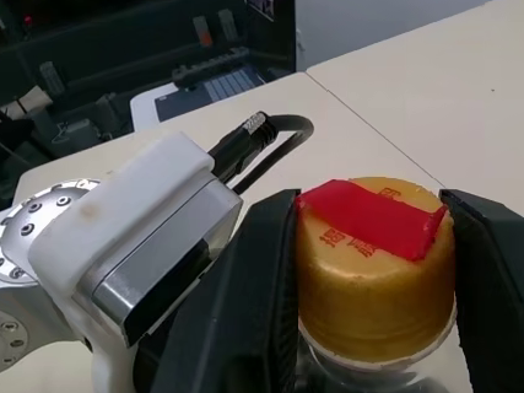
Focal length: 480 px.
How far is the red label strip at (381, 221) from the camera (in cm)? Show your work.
True span ~ 2.6 cm
Opposite edges: (298, 200), (435, 235)
Span in the image = sqrt((435 - 298)**2 + (235 - 200)**2) = 141 px
Distance from the camera = focal length * true span / span in the image = 480 * 2.6 / 141 = 8.9 cm
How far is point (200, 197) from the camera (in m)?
0.118
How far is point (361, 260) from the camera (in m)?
0.078
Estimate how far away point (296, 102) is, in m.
0.618
